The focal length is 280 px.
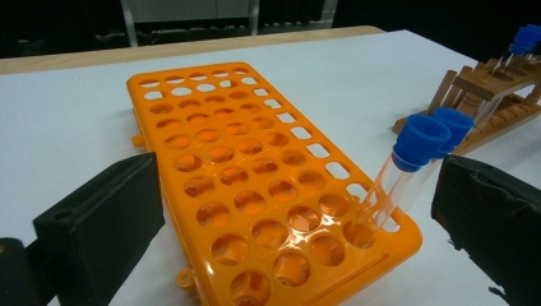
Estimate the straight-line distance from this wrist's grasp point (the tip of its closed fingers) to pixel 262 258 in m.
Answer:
0.052

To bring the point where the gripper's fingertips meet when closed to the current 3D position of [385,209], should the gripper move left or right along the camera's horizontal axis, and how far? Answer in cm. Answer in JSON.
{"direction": "right", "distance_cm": 4.8}

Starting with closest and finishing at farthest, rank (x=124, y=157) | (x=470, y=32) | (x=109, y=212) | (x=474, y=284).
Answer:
(x=109, y=212) < (x=474, y=284) < (x=124, y=157) < (x=470, y=32)

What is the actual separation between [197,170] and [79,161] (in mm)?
130

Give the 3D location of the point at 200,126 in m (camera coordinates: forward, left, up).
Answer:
(0.210, 0.053, 0.020)

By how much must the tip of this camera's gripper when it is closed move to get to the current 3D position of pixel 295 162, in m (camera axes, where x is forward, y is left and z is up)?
(0.088, -0.008, 0.001)

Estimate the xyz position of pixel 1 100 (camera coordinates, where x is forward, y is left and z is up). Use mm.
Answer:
(282, 275, 55)

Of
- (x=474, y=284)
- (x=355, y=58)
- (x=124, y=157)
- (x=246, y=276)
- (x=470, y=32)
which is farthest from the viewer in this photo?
(x=470, y=32)

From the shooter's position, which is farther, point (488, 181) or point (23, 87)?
point (23, 87)

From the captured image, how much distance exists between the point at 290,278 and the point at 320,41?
1.565 ft

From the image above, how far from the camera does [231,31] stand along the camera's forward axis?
2.173 meters

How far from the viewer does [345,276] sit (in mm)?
135

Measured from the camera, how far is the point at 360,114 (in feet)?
1.123

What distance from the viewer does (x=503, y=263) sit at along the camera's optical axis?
0.213 feet

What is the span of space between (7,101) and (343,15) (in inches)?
61.27

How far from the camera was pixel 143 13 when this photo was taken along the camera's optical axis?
1506 millimetres

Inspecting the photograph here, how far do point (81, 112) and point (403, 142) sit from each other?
304 millimetres

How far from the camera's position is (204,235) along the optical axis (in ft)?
0.466

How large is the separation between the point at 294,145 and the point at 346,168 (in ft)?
0.134

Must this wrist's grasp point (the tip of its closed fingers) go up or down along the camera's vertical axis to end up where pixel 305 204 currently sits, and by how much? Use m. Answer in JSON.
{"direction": "down", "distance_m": 0.023}

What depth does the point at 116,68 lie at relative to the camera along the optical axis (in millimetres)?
358

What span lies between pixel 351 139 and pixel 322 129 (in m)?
0.034

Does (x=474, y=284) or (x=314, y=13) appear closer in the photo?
(x=474, y=284)

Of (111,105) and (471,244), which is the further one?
(111,105)

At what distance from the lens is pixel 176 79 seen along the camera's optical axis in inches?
10.51

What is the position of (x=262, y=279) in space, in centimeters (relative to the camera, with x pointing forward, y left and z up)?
(13.1, 0.4, -6.0)

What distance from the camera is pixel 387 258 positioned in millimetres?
146
